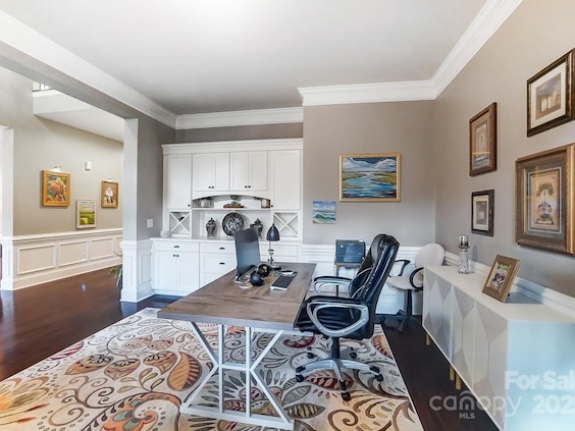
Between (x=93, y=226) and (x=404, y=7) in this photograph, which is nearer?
(x=404, y=7)

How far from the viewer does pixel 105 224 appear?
670 cm

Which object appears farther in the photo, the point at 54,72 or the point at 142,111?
the point at 142,111

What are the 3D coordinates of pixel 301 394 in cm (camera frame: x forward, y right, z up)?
(214, 10, -127)

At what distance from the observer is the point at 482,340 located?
5.69 ft

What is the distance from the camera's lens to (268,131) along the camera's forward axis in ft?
15.7

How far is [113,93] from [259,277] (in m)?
3.01

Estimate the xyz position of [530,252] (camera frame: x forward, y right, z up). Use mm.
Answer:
(1939, 1537, -232)

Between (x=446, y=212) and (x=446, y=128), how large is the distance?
921 millimetres

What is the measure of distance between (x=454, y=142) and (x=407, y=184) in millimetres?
781

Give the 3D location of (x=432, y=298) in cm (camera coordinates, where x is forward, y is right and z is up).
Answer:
(264, 126, -72)

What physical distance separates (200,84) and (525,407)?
4.07 metres

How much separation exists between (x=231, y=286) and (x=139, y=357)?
1188 mm

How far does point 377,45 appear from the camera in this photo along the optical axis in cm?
286

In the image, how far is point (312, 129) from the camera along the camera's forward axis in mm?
3979

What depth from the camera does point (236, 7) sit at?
232 cm

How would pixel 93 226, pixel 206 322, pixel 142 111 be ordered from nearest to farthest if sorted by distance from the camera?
pixel 206 322 → pixel 142 111 → pixel 93 226

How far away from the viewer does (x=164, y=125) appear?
4778 millimetres

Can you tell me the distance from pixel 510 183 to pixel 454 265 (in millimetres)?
1213

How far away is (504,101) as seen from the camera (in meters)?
2.24

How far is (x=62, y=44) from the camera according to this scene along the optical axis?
2.81 meters

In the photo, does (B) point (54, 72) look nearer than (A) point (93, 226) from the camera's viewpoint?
Yes

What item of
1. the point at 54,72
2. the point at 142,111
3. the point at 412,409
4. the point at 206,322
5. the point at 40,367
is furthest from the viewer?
the point at 142,111
